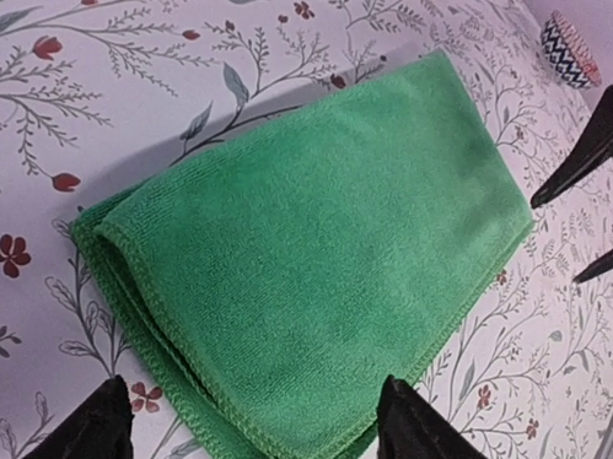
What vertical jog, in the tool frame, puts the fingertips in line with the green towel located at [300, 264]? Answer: 0.8 inches down.
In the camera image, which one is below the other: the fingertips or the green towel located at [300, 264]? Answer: The fingertips.
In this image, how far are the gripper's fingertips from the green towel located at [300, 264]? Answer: 3.7 inches.
